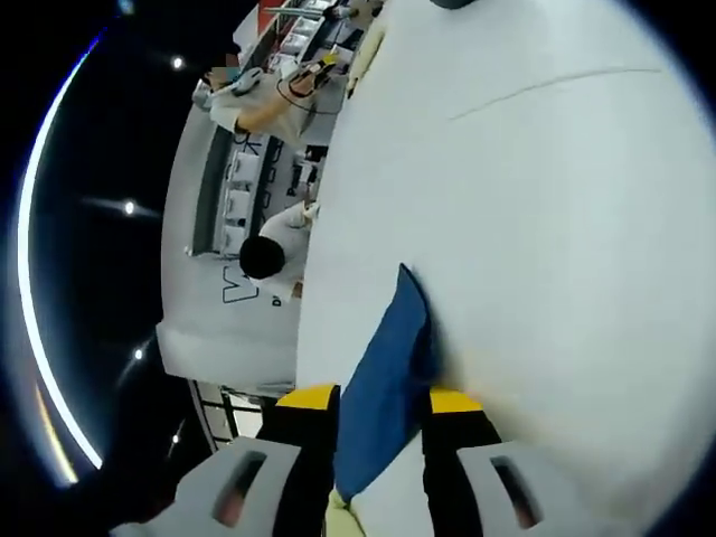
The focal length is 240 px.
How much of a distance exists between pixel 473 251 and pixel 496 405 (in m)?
0.083

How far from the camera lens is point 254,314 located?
239.2 cm

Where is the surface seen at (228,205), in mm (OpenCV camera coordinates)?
(-1326, -675, 1860)

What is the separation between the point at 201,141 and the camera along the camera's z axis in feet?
5.816

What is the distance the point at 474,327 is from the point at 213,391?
3.431 m

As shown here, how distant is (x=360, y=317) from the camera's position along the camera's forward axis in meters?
0.262

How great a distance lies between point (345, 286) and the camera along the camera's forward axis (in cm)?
33.9

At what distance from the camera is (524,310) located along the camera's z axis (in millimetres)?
87

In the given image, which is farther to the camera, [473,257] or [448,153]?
[448,153]

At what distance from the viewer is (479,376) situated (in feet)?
0.327

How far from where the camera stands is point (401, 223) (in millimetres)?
219

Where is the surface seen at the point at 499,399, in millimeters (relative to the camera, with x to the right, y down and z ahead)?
(58, 55, 84)

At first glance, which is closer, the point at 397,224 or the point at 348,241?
the point at 397,224

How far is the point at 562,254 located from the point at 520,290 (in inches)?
1.02

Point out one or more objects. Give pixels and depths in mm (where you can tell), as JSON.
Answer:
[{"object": "blue sleeve", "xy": [386, 375]}, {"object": "white table", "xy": [558, 246], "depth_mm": 75}]

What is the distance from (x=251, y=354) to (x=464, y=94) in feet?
9.693

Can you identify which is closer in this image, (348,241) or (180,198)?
(348,241)

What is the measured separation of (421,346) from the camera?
5.13 inches
